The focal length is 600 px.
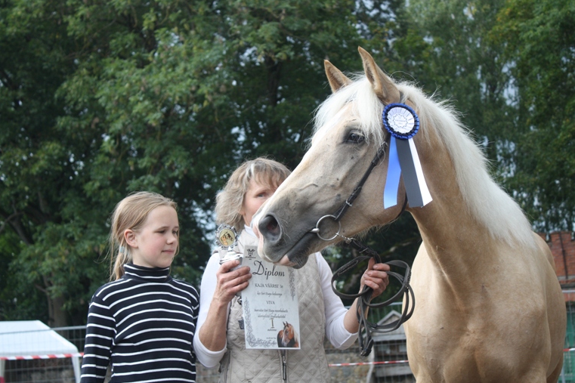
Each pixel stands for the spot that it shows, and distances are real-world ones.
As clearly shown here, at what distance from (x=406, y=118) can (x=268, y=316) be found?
3.23 ft

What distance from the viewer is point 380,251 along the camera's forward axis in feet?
48.1

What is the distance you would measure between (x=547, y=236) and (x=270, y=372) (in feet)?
43.5

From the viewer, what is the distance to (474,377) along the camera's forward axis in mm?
2772

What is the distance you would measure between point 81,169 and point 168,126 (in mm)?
2718

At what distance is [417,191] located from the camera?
2451 mm

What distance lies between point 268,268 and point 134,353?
64 cm

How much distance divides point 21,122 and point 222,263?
12005 millimetres

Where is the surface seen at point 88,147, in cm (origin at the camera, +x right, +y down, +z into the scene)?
(-435, -96, 1319)

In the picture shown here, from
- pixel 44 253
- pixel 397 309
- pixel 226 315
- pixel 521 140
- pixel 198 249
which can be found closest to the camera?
pixel 226 315

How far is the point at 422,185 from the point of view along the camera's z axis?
2468 mm

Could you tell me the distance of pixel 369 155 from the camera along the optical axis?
96.6 inches

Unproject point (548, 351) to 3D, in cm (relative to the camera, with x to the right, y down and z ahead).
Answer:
(122, 75, 281)

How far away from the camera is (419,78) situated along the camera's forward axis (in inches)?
575

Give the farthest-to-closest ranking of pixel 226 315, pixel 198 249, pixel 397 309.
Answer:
pixel 198 249, pixel 397 309, pixel 226 315

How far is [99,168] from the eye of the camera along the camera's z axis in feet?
37.8

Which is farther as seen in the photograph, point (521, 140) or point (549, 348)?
point (521, 140)

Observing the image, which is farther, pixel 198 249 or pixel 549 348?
pixel 198 249

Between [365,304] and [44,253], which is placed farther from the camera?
[44,253]

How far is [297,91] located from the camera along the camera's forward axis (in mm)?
13336

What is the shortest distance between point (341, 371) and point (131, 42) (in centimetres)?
768

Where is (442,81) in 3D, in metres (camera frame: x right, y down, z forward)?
(4.03, -2.87, 15.70)

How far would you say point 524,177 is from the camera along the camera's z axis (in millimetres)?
17585
